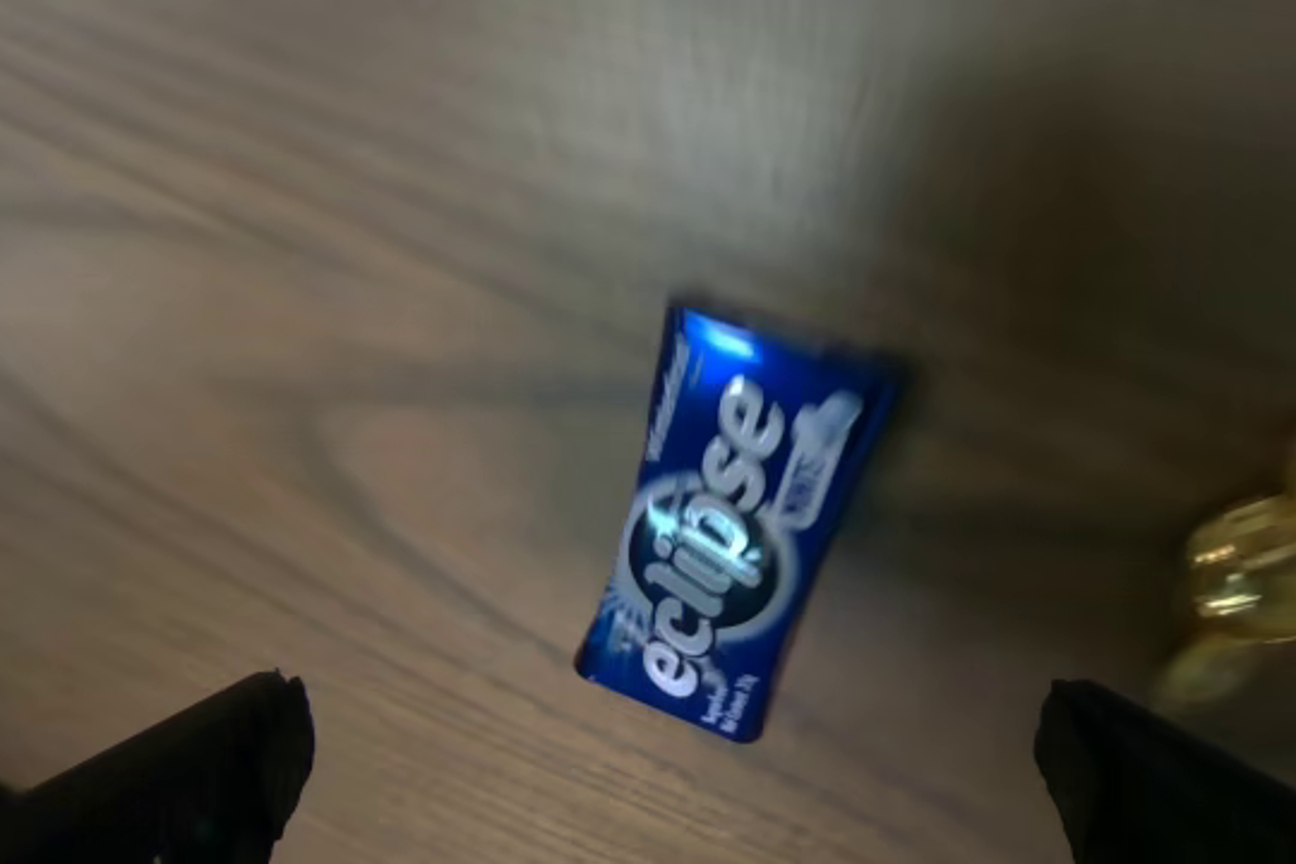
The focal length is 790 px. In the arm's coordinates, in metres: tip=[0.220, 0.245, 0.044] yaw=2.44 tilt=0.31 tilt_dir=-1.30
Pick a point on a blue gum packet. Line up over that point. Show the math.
Blue gum packet: pixel (740, 550)
Spot straight below the gripper: (741, 557)
Error right in the image ~ 0.000 m
Error up in the image ~ 0.001 m
Image right, in the arm's axes = (cos(yaw), sin(yaw)) = (cos(2.44), sin(2.44)) = (-0.764, 0.645)
Image up, in the arm's axes = (-sin(yaw), cos(yaw)) = (-0.645, -0.764)
Move = error right * image right + error up * image up = 0.000 * (-0.764, 0.645) + 0.001 * (-0.645, -0.764) = (-0.001, -0.001) m
New position = tip + move = (0.220, 0.245) + (-0.001, -0.001) = (0.219, 0.244) m
Length of the move = sqrt((-0.001)**2 + (-0.001)**2) = 0.001 m
Lined up before the move (within 0.02 m)? 0.001 < 0.02, so yes
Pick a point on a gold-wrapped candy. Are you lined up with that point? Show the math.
Gold-wrapped candy: pixel (1268, 550)
Spot straight below the gripper: (741, 557)
Error right in the image ~ 0.082 m
Error up in the image ~ 0.007 m
Image right, in the arm's axes = (cos(yaw), sin(yaw)) = (cos(2.44), sin(2.44)) = (-0.764, 0.645)
Image up, in the arm's axes = (-sin(yaw), cos(yaw)) = (-0.645, -0.764)
Move = error right * image right + error up * image up = 0.082 * (-0.764, 0.645) + 0.007 * (-0.645, -0.764) = (-0.067, 0.048) m
New position = tip + move = (0.220, 0.245) + (-0.067, 0.048) = (0.153, 0.293) m
Length of the move = sqrt((-0.067)**2 + 0.048**2) = 0.082 m
Lined up (within 0.02 m)? 0.082 >= 0.02, so no
